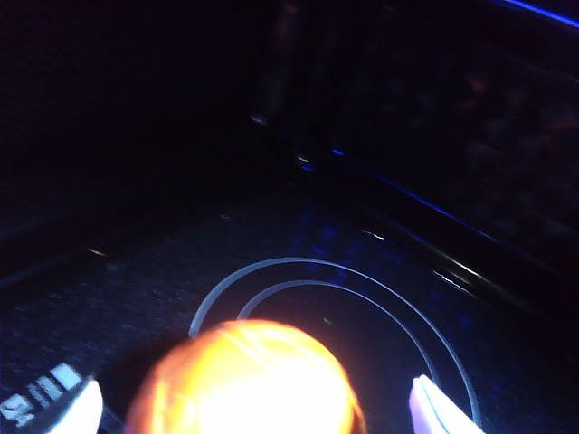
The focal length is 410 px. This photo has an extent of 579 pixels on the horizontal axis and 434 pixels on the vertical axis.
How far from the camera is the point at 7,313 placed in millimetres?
187

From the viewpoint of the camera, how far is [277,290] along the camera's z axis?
23.9 centimetres

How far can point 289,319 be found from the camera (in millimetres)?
224

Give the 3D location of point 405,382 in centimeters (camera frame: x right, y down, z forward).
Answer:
(5.8, 8.7, 21.5)

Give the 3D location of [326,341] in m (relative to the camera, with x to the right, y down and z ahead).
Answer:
(0.017, 0.067, 0.221)

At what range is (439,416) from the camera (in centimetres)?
8.2

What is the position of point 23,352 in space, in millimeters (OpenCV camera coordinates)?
(-116, 58, 176)

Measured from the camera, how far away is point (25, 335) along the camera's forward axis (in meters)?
0.182

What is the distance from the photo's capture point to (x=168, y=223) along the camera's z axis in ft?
0.855

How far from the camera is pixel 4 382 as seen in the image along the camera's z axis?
0.165 meters

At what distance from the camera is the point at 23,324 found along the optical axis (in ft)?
0.608

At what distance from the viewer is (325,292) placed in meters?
0.249
